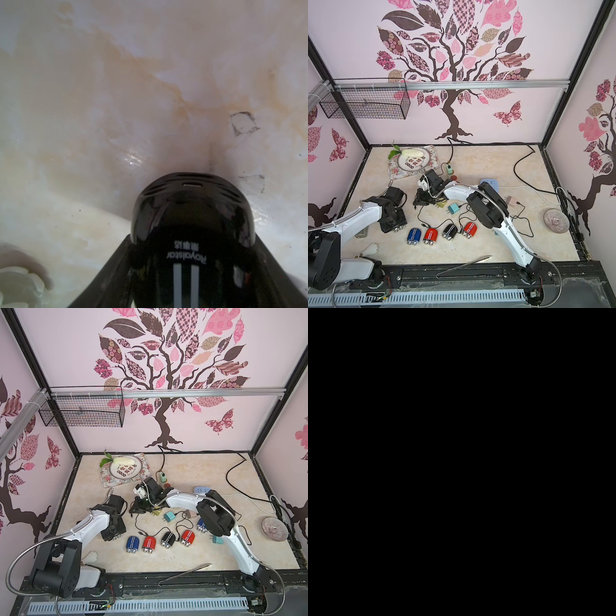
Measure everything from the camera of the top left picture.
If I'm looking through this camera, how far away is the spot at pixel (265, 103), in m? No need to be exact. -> approximately 0.07 m
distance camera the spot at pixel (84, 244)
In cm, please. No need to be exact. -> approximately 13 cm
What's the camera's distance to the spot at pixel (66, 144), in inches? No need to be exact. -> approximately 4 in
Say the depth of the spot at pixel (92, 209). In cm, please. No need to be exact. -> approximately 12 cm
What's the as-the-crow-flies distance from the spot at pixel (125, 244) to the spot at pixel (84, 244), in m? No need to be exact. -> approximately 0.05 m
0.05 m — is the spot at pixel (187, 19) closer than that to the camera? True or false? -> false
